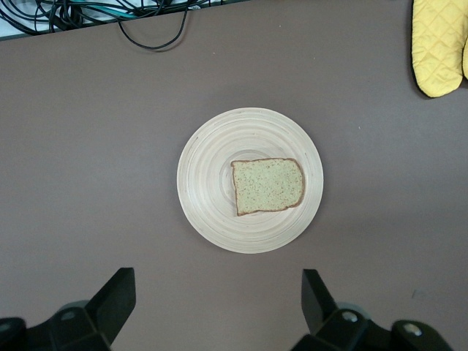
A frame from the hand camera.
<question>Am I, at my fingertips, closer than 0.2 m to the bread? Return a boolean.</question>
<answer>false</answer>
